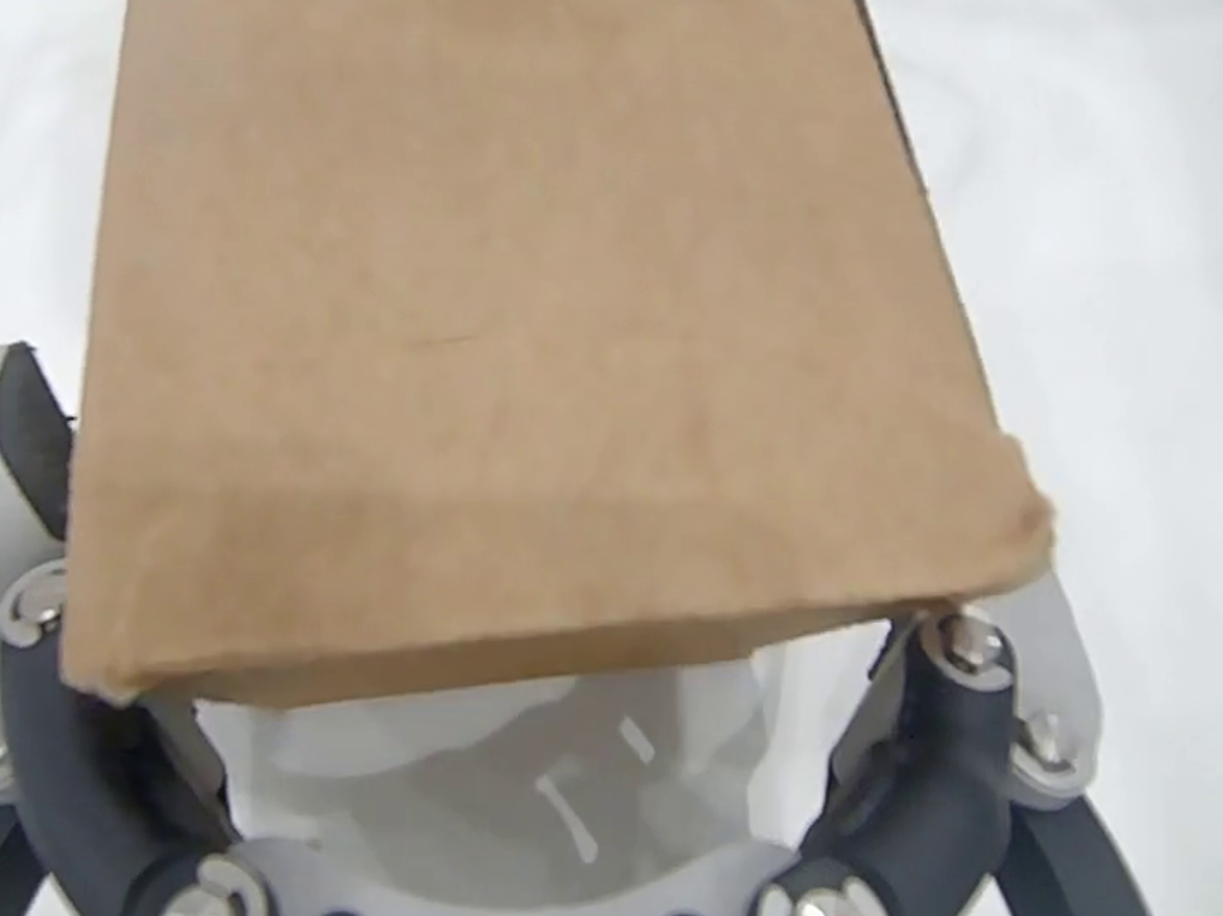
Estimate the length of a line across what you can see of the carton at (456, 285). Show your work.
True size ≈ 8.5 cm
Endpoints: (94, 281), (957, 292)
Size in pixels = √((957 − 94)² + (292 − 281)²) = 863 px
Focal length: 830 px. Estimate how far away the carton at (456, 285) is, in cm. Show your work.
Distance from the camera = focal length × true size / size in pixels = 830 × 8.5 / 863 = 8.2 cm
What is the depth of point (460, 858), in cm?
12.5
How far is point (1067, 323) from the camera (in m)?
0.177
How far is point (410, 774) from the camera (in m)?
0.130
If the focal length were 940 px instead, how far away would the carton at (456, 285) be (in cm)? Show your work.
Distance from the camera = focal length × true size / size in pixels = 940 × 8.5 / 863 = 9.3 cm
